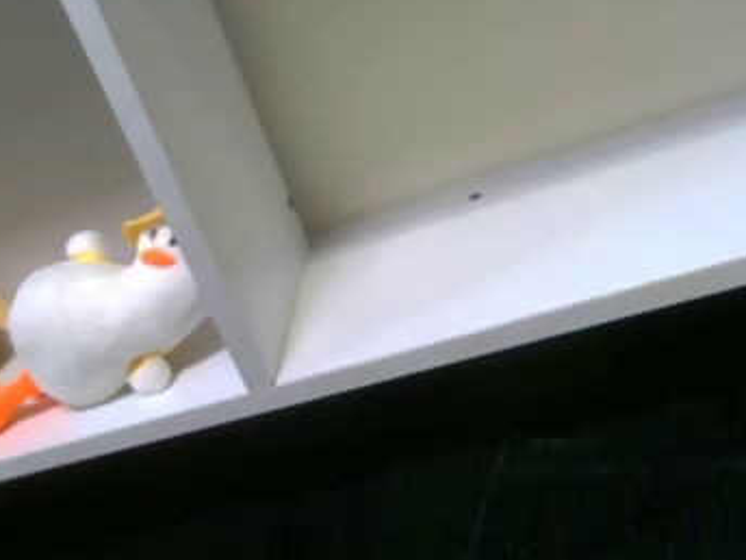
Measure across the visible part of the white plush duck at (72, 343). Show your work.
Actual span ≈ 7.3 cm
Edge pixels: (50, 267), (91, 404)
Span in pixels = sqrt((91 - 50)^2 + (404 - 267)^2) = 143 px
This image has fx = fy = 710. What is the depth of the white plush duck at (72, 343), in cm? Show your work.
Distance from the camera = focal length * actual span / span in pixels = 710 * 7.3 / 143 = 36.2 cm
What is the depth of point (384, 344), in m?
0.320
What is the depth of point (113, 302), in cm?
34.8
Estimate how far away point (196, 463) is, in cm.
46.4
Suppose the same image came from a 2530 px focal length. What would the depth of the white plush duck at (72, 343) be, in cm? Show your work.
Distance from the camera = focal length * actual span / span in pixels = 2530 * 7.3 / 143 = 129.2 cm
